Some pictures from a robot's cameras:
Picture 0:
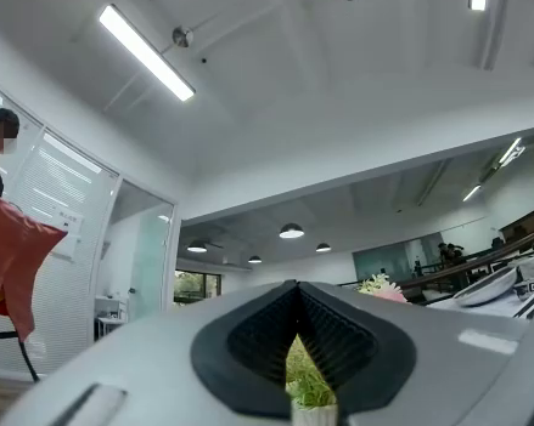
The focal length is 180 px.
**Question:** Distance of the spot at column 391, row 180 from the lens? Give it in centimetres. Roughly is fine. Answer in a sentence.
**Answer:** The spot at column 391, row 180 lies at roughly 450 cm from the camera.

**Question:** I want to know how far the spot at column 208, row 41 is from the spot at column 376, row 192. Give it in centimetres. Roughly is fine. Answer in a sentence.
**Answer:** Taking depth into account, the spot at column 208, row 41 and the spot at column 376, row 192 are 566 cm apart.

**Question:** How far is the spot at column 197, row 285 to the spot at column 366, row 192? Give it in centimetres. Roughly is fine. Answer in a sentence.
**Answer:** The 3D distance between the spot at column 197, row 285 and the spot at column 366, row 192 comes to 726 cm.

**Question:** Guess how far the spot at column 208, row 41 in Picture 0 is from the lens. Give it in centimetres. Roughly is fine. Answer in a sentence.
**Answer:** The camera sees the spot at column 208, row 41 in Picture 0 at a depth of 178 cm.

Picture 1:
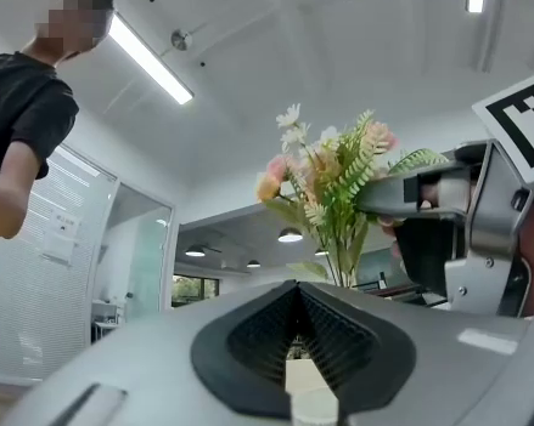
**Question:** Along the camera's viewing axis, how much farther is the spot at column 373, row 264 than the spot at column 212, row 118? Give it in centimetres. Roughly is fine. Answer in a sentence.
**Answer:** From the camera, the spot at column 373, row 264 is more distant than the spot at column 212, row 118 by 335 cm.

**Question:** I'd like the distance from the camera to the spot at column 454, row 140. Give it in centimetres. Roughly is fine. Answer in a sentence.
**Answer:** From the viewpoint of this photo, the spot at column 454, row 140 is 134 cm away.

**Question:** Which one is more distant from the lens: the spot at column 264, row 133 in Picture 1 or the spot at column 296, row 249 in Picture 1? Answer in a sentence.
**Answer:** Out of the spot at column 264, row 133 in Picture 1 and the spot at column 296, row 249 in Picture 1, the one further from the camera is the spot at column 296, row 249 in Picture 1.

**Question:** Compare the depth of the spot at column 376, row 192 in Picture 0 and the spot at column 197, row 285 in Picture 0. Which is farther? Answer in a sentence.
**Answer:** Given the spot at column 376, row 192 in Picture 0 and the spot at column 197, row 285 in Picture 0, the farther one from the lens is the spot at column 197, row 285 in Picture 0.

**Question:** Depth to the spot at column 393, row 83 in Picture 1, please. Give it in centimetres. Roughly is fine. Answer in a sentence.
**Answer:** The camera's distance to the spot at column 393, row 83 in Picture 1 comes out to 194 cm.

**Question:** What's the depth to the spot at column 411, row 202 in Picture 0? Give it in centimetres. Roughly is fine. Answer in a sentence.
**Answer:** The camera's distance to the spot at column 411, row 202 in Picture 0 comes out to 560 cm.

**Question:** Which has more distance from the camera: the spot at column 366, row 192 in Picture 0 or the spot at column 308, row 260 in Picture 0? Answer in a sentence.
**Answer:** Seen from the camera, of the spot at column 308, row 260 in Picture 0 and the spot at column 366, row 192 in Picture 0 the further one is the spot at column 308, row 260 in Picture 0.

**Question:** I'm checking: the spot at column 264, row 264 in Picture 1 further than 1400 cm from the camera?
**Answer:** no

